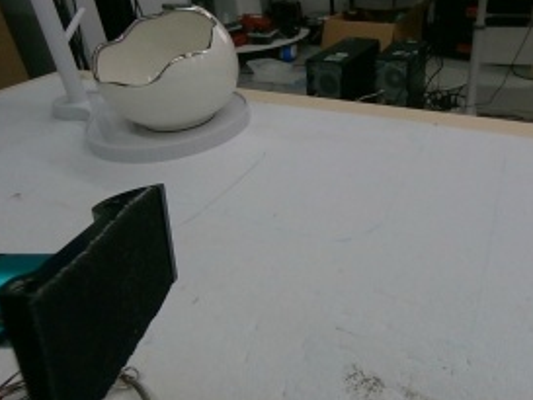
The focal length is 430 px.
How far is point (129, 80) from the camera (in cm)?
43.4
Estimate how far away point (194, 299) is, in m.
0.24
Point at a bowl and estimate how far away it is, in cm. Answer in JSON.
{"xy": [164, 71], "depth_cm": 36.0}
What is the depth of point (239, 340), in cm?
21.8
